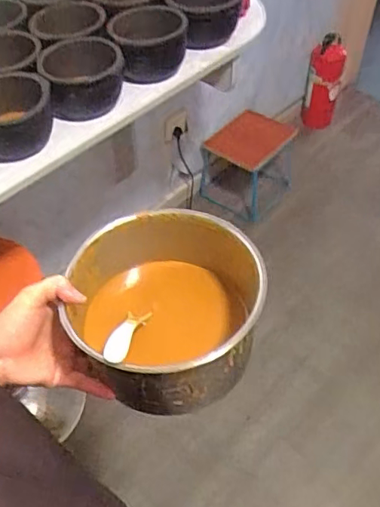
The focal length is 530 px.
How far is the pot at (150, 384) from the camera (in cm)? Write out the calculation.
Endpoints: (58, 306), (264, 306)
True span ≈ 20.8 cm
Span in the image = 264 − 58 = 206 px
Depth = focal length × true span / span in the image = 530 × 20.8 / 206 = 53.5 cm
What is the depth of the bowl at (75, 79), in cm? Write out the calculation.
Endpoints: (36, 66), (124, 66)
True span ≈ 14.5 cm
Span in the image = 124 − 36 = 88 px
Depth = focal length × true span / span in the image = 530 × 14.5 / 88 = 87.3 cm
